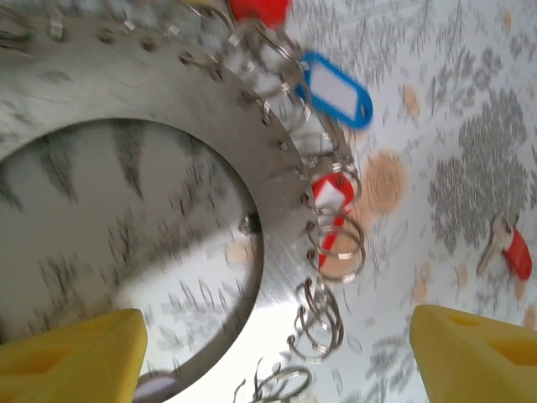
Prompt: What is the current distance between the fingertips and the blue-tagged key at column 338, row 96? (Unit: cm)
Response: 10.2

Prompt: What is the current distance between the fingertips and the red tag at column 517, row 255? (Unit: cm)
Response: 23.9

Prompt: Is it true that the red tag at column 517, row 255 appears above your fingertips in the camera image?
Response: yes

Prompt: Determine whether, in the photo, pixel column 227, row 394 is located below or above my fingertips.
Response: below

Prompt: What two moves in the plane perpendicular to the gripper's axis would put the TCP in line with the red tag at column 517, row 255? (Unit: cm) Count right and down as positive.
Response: (18.4, 7.2)

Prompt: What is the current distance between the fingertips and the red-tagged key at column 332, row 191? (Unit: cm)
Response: 7.0

